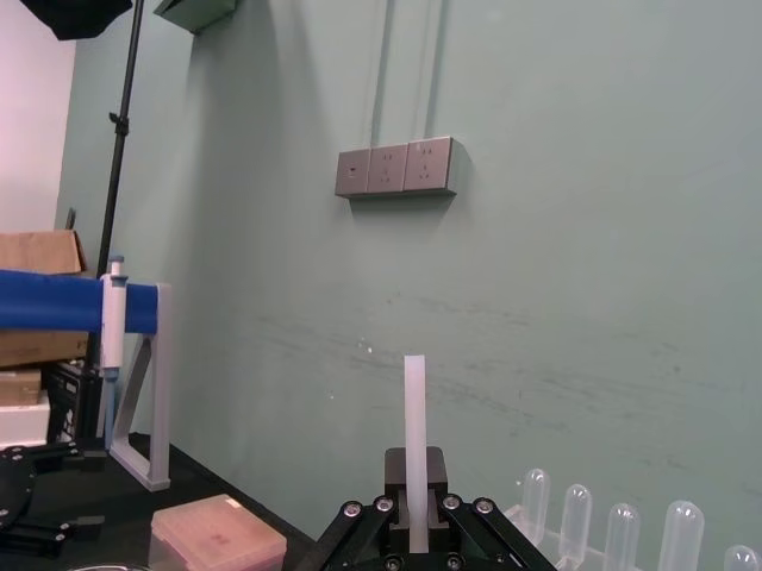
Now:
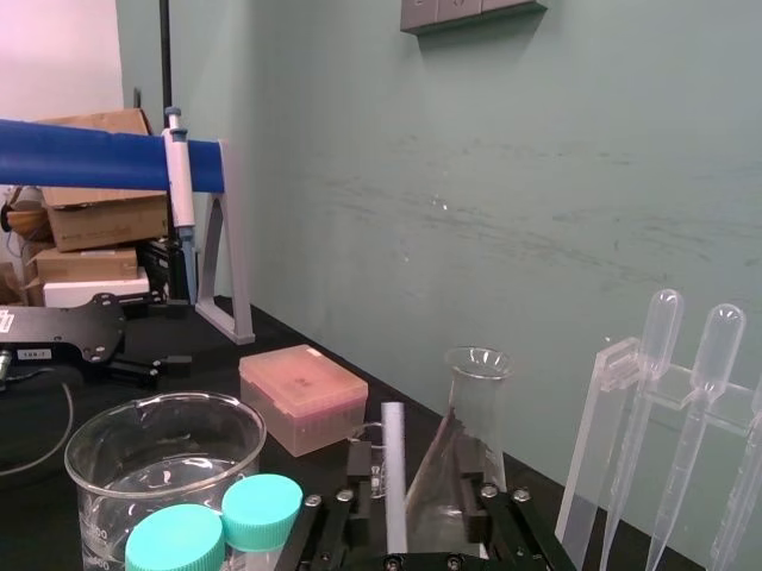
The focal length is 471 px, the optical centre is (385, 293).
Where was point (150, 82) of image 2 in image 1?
[89, 208]
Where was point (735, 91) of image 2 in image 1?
[600, 274]
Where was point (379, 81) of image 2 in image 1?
[313, 233]
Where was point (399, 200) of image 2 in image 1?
[327, 340]
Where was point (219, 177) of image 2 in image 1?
[153, 319]
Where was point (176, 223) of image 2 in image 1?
[103, 363]
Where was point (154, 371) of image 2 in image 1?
[60, 536]
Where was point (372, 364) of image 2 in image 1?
[292, 506]
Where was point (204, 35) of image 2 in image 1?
[151, 172]
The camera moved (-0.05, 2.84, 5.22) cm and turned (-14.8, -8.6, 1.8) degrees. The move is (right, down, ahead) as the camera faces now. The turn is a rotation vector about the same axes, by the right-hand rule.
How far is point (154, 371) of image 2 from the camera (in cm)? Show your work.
In image 1: (60, 536)
Lens distortion: small
Without the rotation = (60, 536) rotated by (14.8, 8.6, -1.8) degrees = (182, 392)
Disparity in x = 182 - 154 = 28 px
Pixels from centre = 182 - 385 = -203 px
Depth = (focal length * move right - pixels from centre * move ahead) / disparity = (471 * (-0.05) - (-203) * 5.22) / 28 = (-23.55 - (-1059.66)) / 28 = 1036.11 / 28 = 37.0 cm
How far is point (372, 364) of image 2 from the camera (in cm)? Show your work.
In image 1: (292, 506)
Lens distortion: small
Without the rotation = (292, 506) rotated by (14.8, 8.6, -1.8) degrees = (373, 371)
Disparity in y = 371 - 364 = 7 px, too small to triangulate
Depth ≈ 104.6 cm
